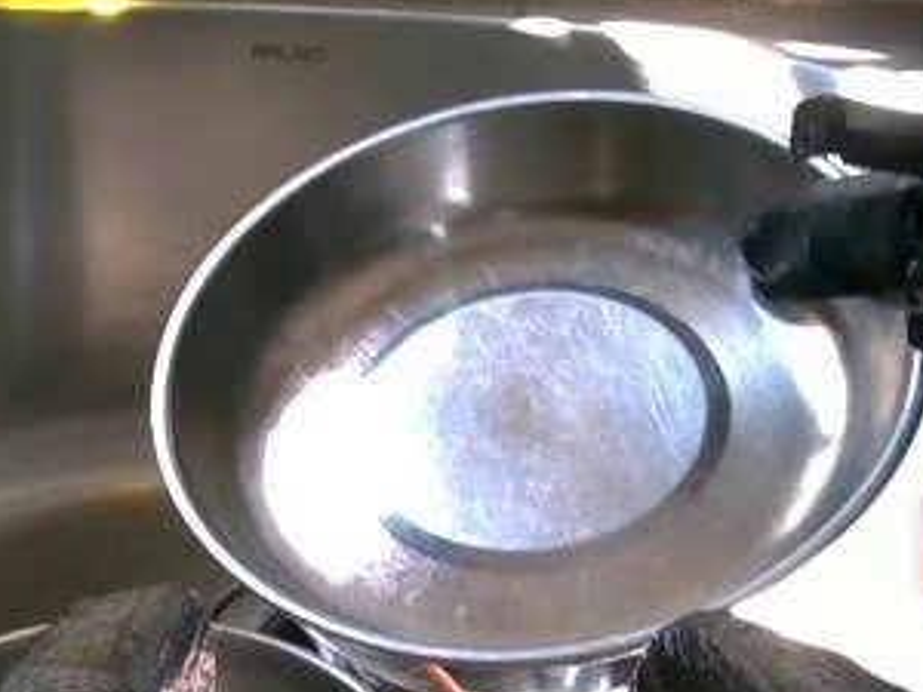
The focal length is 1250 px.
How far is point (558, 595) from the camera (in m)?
0.28
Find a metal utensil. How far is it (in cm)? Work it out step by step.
Position in the image: (484, 407)
Opposite edges: (252, 585), (811, 177)
Apparent span = sqrt((811 - 252)^2 + (585 - 177)^2) = 692 px
Physical span ≈ 15.8 cm
Distance from the camera = focal length * physical span / apparent span = 1250 * 15.8 / 692 = 28.5 cm
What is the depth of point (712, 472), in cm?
28.7
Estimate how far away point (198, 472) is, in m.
0.29
